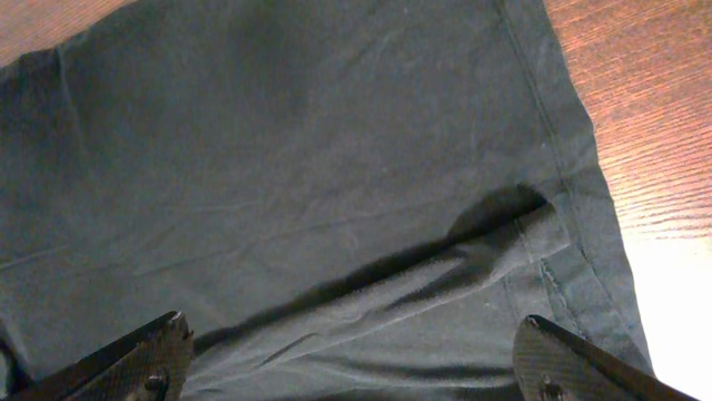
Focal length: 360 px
To line the gripper up with the cloth at (300,170), it needs to move 38 millimetres left.
The approach depth from the fingertips to the cloth at (300,170) is about 169 millimetres.
